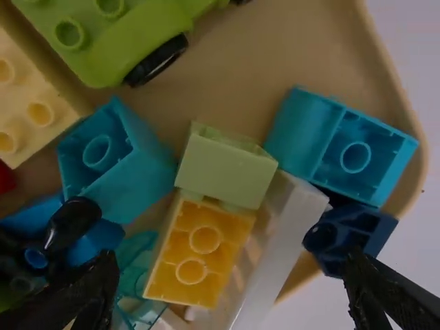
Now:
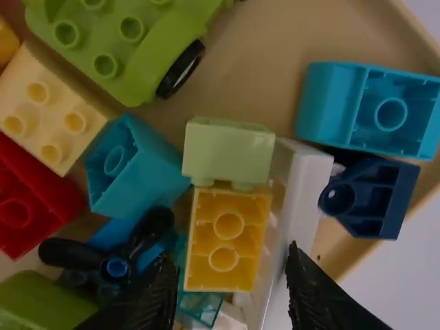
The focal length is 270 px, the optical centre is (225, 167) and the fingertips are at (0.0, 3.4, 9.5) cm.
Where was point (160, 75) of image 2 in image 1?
[133, 61]
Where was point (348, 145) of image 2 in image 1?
[312, 178]
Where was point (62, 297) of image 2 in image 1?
out of view
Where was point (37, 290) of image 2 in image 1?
out of view
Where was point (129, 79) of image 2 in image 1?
[96, 56]
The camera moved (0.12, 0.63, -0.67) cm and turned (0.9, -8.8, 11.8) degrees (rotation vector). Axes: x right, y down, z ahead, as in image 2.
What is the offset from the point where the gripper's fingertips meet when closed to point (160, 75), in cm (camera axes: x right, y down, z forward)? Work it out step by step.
Same point in image 1: (133, 61)
Lens distortion: small
Without the rotation = (133, 61) rotated by (-0.9, 8.8, -11.8) degrees = (159, 86)
Shift in y = 86 − 75 = 11 px
Pixels from centre = 86 − 167 = -81 px
Depth = (focal length × move down − pixels from centre × move ahead) / shift = (270 × 0.63 − (-81) × (-0.67)) / 11 = (170.1 − 54.27) / 11 = 115.83 / 11 = 10.5 cm
Right of the camera = (x − centre x) × depth / focal length = (160 − 225) × 10.5 / 270 = -2.5 cm
Down from the camera = (y − centre y) × depth / focal length = (75 − 167) × 10.5 / 270 = -3.6 cm
Offset = (right, down, depth) − fingertips = (-2.5, -3.6, 10.5) − (0.0, 3.4, 9.5) = (-2.5, -7.0, 1.0) cm
Between the fingers? no
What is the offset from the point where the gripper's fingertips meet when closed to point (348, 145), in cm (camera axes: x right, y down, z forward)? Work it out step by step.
Same point in image 1: (312, 178)
Lens distortion: small
Without the rotation = (312, 178) rotated by (-0.9, 8.8, -11.8) degrees = (361, 159)
Shift in y = 159 − 145 = 14 px
Pixels from centre = 159 − 167 = -8 px
Depth = (focal length × move down − pixels from centre × move ahead) / shift = (270 × 0.63 − (-8) × (-0.67)) / 14 = (170.1 − 5.36) / 14 = 164.74 / 14 = 11.8 cm
Right of the camera = (x − centre x) × depth / focal length = (348 − 225) × 11.8 / 270 = 5.4 cm
Down from the camera = (y − centre y) × depth / focal length = (145 − 167) × 11.8 / 270 = -1.0 cm
Offset = (right, down, depth) − fingertips = (5.4, -1.0, 11.8) − (0.0, 3.4, 9.5) = (5.4, -4.4, 2.3) cm
Between the fingers? no
